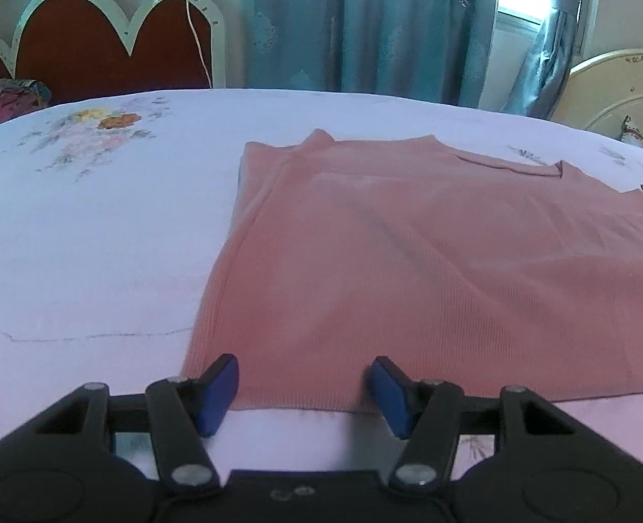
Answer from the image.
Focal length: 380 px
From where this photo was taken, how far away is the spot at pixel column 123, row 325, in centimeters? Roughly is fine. Estimated at 17 cm.
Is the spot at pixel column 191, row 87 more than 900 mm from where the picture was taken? Yes
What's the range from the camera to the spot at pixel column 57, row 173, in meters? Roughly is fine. 0.30 m, roughly.
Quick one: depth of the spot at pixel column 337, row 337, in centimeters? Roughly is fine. Its depth is about 17 cm.
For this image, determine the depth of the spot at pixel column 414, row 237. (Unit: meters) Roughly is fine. It's about 0.22 m away.
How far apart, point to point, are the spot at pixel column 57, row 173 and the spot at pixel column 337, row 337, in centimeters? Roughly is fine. 32 cm
